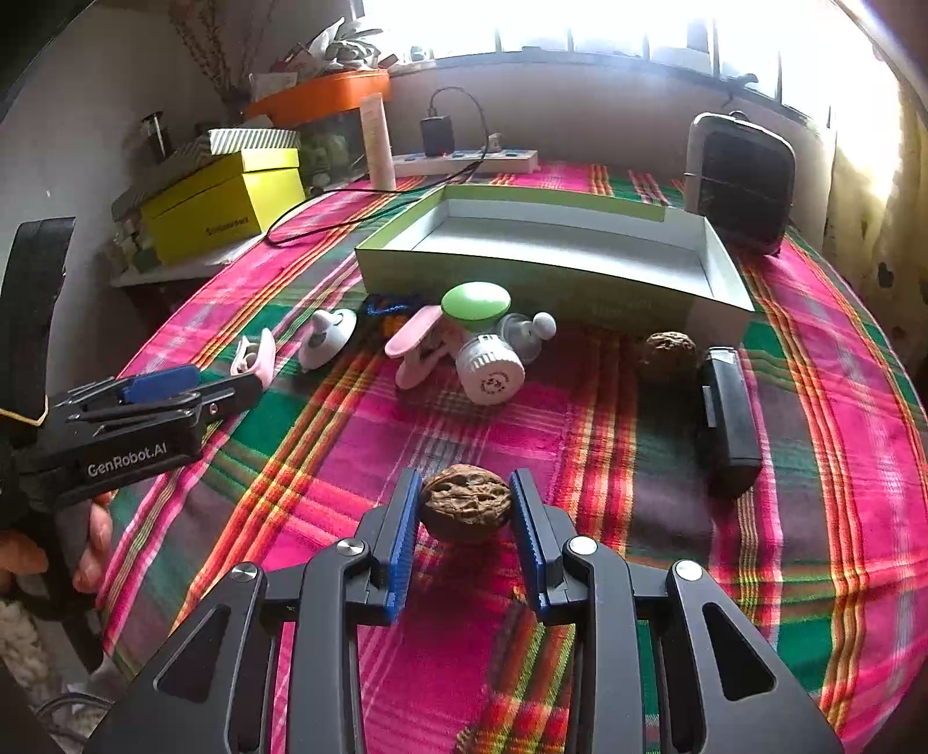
Operator: What width must the gripper clear to close on the white cap seen at 491,373? A rough figure will do.
Robot: 1 inch
